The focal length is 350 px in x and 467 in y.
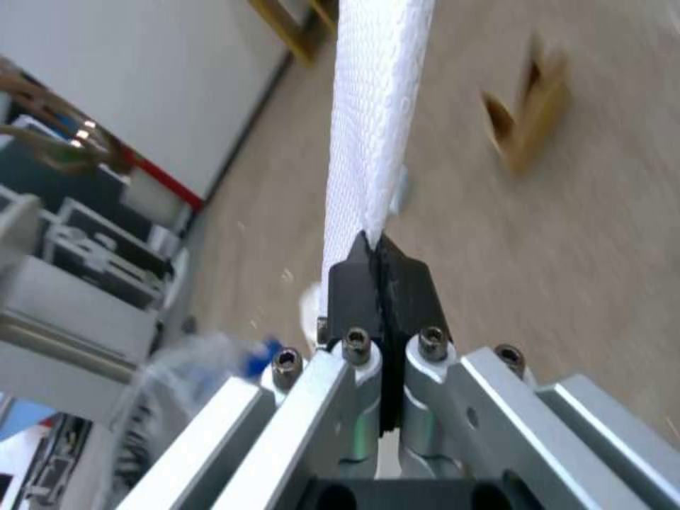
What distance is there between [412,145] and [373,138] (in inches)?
27.92

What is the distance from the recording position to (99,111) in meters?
2.04

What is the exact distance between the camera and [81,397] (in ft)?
6.76

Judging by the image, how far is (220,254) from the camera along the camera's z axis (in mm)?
1775

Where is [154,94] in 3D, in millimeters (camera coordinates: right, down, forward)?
(-1123, -717, 2032)

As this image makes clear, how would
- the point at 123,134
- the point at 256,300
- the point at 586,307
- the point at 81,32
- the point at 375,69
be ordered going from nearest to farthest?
the point at 375,69, the point at 586,307, the point at 256,300, the point at 81,32, the point at 123,134

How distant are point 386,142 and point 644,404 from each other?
0.39 meters

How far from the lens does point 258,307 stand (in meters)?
1.16

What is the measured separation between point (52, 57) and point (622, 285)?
100.88 inches

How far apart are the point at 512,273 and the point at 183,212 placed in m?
2.58

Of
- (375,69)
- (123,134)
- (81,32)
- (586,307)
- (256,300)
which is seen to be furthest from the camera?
(123,134)

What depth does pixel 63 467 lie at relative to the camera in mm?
3142

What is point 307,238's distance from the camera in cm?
105.3

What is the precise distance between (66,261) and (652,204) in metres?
2.81

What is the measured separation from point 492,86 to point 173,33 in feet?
6.11

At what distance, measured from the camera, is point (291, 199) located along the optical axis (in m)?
1.27

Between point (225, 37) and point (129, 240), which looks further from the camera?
point (129, 240)

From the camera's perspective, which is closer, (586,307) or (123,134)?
(586,307)

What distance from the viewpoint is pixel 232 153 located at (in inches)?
89.25

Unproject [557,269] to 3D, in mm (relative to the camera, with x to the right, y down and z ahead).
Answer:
(281, 15, 446)

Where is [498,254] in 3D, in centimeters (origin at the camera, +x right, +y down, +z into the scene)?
(23.7, 0.0, 52.2)

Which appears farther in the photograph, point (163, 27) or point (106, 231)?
point (106, 231)

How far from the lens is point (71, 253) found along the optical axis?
222.9 cm
